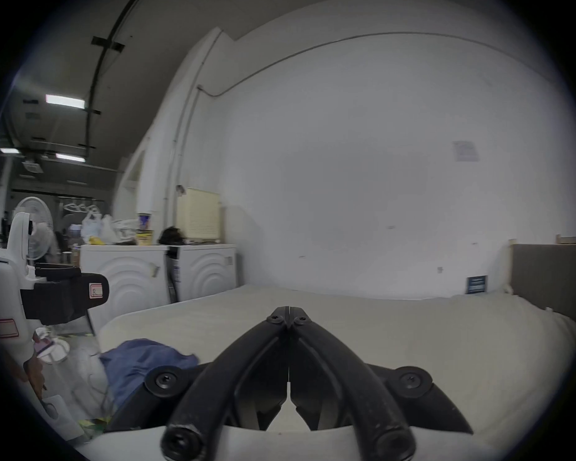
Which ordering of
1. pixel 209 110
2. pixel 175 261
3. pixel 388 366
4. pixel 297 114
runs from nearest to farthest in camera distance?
1. pixel 388 366
2. pixel 175 261
3. pixel 297 114
4. pixel 209 110

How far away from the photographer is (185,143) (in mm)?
1875

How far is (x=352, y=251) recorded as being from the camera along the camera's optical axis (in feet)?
3.712

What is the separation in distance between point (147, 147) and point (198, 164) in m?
1.052

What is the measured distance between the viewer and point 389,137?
3.309ft

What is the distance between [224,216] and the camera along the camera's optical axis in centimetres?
180.8

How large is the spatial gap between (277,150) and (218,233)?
37.85 inches

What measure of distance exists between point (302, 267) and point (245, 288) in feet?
1.507

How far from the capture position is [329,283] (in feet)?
3.921

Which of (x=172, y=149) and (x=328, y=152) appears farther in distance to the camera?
(x=172, y=149)

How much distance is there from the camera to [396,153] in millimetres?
986

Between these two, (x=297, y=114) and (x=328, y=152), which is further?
(x=297, y=114)

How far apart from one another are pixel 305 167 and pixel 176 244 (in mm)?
1187

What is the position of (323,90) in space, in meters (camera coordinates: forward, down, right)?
(1.284, -1.308, 0.326)

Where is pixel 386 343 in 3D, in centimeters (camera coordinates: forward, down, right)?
(46.7, 39.2, 34.0)

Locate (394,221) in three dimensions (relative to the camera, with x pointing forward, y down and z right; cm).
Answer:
(99.8, -5.9, 67.8)

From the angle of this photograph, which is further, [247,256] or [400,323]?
[247,256]

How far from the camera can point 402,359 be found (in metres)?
0.361

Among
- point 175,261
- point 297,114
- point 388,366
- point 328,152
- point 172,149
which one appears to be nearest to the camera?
point 388,366

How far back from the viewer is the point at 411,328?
52.7 centimetres

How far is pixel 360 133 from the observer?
1.117m

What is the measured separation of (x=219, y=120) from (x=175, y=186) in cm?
112.5

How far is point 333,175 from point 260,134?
932 millimetres
